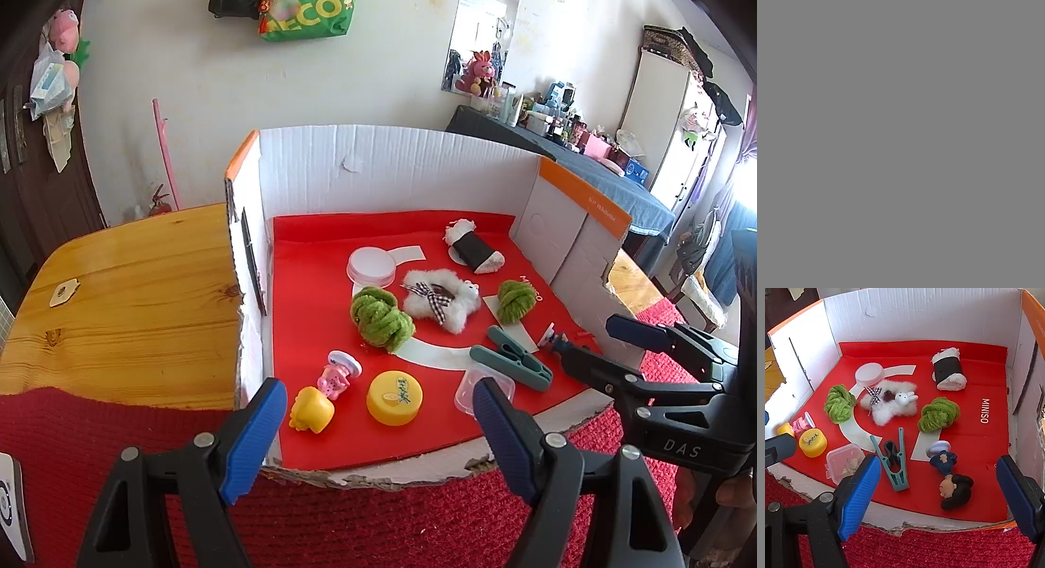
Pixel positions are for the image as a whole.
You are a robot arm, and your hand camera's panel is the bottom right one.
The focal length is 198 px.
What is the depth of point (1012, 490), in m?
0.09
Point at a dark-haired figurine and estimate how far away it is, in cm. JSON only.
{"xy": [956, 487], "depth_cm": 12.1}
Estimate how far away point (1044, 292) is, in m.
0.82
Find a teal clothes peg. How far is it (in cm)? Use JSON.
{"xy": [892, 458], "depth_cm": 15.1}
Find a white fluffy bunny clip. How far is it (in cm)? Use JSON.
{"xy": [891, 402], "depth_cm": 18.7}
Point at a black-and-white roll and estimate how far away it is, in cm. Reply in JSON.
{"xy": [948, 370], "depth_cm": 20.5}
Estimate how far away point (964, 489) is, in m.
0.12
